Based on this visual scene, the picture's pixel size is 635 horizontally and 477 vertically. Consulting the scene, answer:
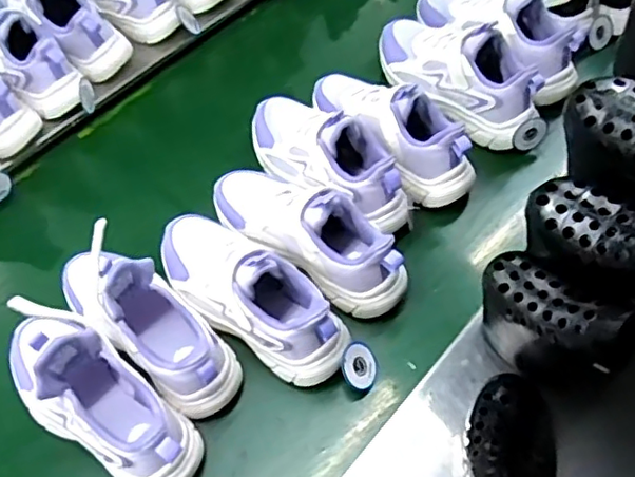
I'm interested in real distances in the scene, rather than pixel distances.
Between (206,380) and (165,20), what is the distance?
21.52 inches

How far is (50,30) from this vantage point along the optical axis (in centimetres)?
81.9

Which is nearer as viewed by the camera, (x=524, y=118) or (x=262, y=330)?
(x=262, y=330)

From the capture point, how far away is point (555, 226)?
53.1 centimetres

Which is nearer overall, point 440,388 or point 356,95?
point 440,388

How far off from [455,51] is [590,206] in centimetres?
34.0

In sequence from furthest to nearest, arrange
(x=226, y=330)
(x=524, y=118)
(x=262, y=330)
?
1. (x=524, y=118)
2. (x=226, y=330)
3. (x=262, y=330)

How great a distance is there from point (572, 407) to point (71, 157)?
664 mm

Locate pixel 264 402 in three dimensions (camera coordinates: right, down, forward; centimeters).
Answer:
(-5.5, 16.8, 66.4)

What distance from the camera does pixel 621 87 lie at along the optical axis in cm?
54.1

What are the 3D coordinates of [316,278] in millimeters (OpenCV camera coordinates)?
(-1, 42, 695)

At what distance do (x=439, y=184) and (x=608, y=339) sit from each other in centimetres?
32.2

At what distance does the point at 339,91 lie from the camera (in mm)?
817

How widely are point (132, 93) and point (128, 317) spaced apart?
0.423 m

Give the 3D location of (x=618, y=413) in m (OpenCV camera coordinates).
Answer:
(0.285, 0.165, 0.613)

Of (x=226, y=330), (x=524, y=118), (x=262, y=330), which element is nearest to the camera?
(x=262, y=330)

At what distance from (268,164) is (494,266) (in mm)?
347

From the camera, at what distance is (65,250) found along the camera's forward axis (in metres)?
0.764

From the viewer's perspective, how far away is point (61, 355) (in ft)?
1.880

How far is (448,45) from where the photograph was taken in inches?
32.25

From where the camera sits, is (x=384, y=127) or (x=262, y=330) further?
(x=384, y=127)

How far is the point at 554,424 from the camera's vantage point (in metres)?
0.592

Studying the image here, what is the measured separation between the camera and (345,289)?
26.85 inches
